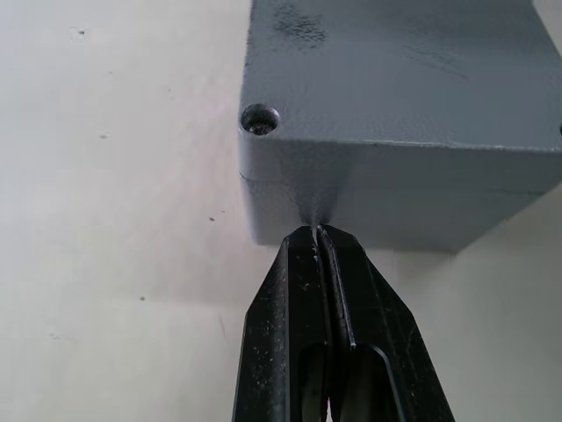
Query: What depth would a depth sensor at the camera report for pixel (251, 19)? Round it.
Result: 3 in
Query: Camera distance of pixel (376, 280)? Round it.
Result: 3 in
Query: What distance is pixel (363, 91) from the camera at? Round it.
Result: 3 in
